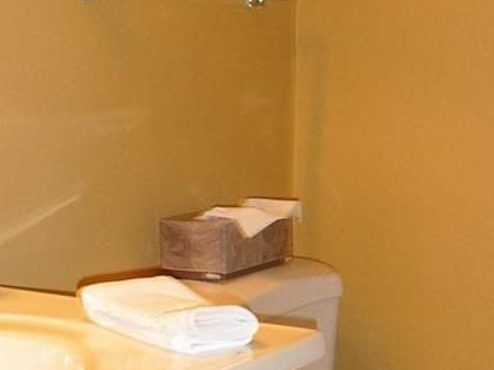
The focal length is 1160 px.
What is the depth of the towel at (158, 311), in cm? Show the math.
Edge pixels: (87, 285), (247, 346)
Physical size ≈ 19.7 cm
Size in pixels = √((247 - 87)² + (346 - 285)²) = 171 px
Distance = focal length · physical size / size in pixels = 1160 · 19.7 / 171 = 133.6 cm
